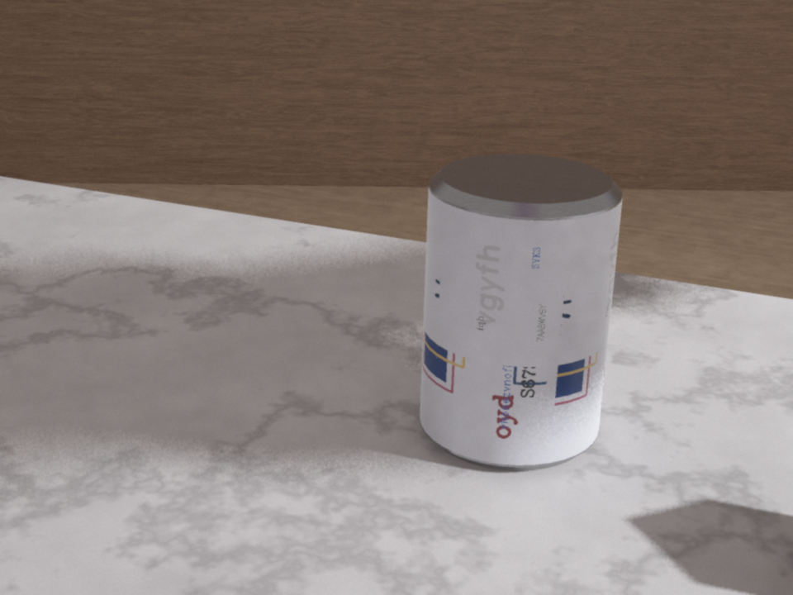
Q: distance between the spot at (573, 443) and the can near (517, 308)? 2.6 inches
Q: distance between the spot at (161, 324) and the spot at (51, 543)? 7.4 inches
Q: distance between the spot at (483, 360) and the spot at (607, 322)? 2.1 inches
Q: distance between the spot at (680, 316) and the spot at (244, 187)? 129.5 inches
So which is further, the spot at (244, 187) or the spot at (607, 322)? The spot at (244, 187)
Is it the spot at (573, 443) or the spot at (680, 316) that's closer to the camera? The spot at (573, 443)
